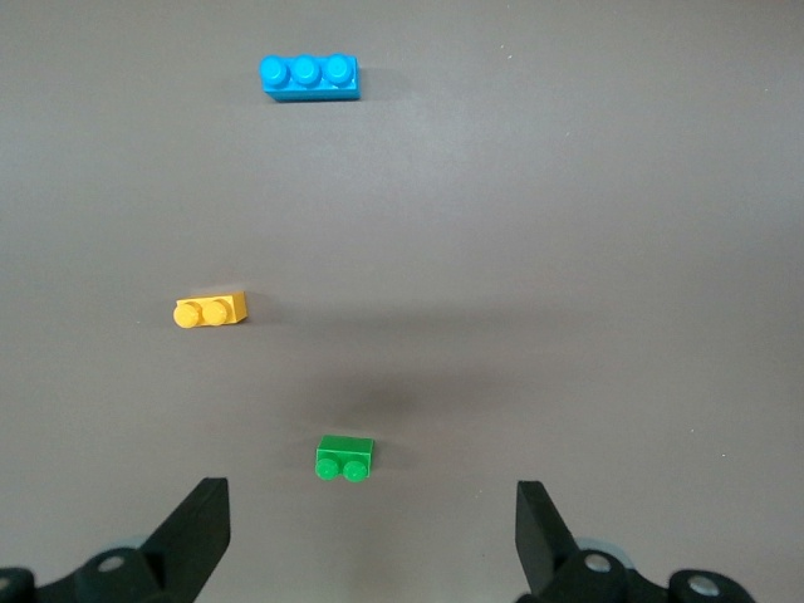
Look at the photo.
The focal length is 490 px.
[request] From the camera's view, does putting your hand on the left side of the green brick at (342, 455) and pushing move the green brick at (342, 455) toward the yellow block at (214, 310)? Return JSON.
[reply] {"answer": "no"}
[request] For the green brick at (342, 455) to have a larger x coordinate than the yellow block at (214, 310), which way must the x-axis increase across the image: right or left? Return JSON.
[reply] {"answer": "right"}
